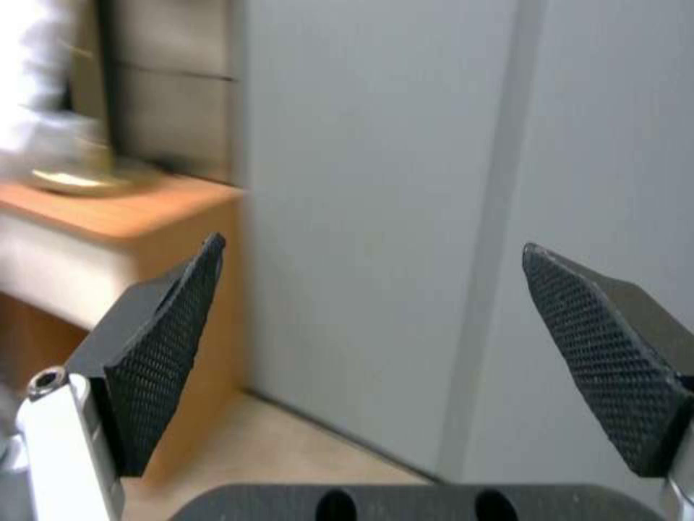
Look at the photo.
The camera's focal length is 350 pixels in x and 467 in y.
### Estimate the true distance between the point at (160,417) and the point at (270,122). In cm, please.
72.6 cm

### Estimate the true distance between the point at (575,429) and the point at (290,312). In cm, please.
61.2 cm

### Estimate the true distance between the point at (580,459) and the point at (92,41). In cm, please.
115.3 cm

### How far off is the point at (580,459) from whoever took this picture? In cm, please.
65.3 cm

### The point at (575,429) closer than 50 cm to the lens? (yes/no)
No

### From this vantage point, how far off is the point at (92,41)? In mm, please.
721 mm

